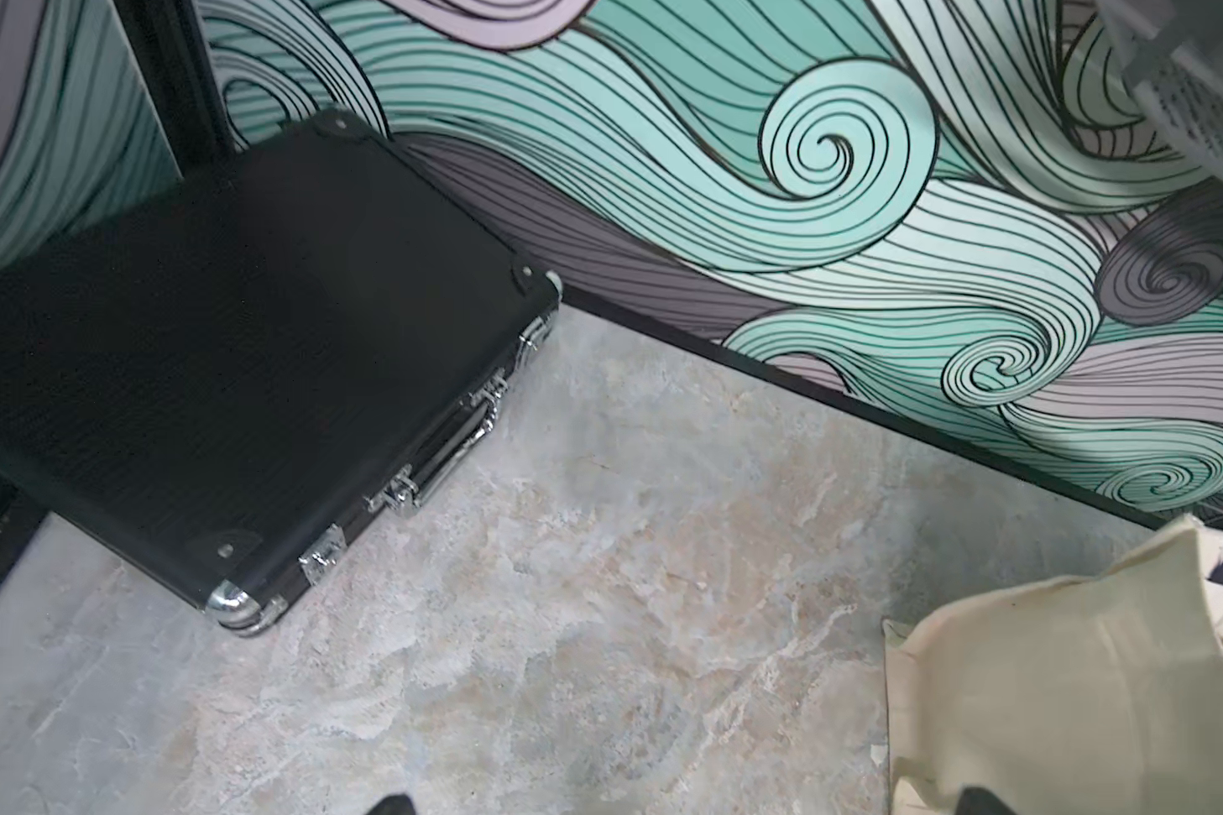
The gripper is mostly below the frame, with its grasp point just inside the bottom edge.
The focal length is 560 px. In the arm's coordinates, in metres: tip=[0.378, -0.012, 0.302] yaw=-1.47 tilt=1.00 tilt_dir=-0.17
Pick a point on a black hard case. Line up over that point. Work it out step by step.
Black hard case: pixel (238, 365)
Where the gripper would land: (492, 806)
Error right in the image ≈ -0.175 m
Error up in the image ≈ 0.206 m
Image right, in the arm's axes = (cos(yaw), sin(yaw)) = (cos(-1.47), sin(-1.47)) = (0.101, -0.995)
Image up, in the arm's axes = (-sin(yaw), cos(yaw)) = (0.995, 0.101)
Move = error right × image right + error up × image up = -0.175 × (0.101, -0.995) + 0.206 × (0.995, 0.101) = (0.187, 0.195) m
Goal = tip + move = (0.378, -0.012) + (0.187, 0.195) = (0.565, 0.183) m
Distance to move = √(0.187² + 0.195²) = 0.270 m
Already lined up (within 0.02 m)? 0.270 ≥ 0.02, so no
